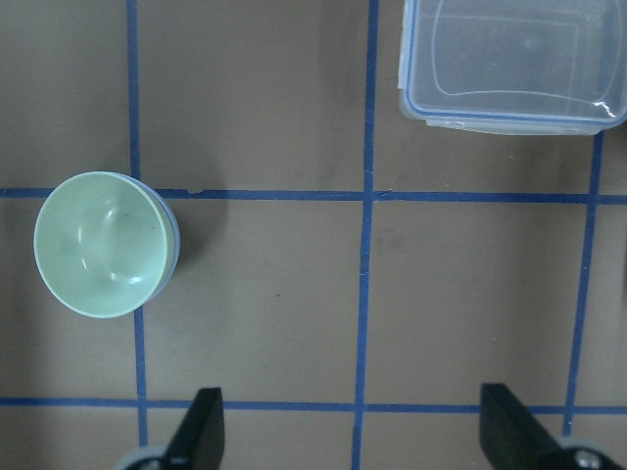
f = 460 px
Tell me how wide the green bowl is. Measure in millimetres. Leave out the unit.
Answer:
137
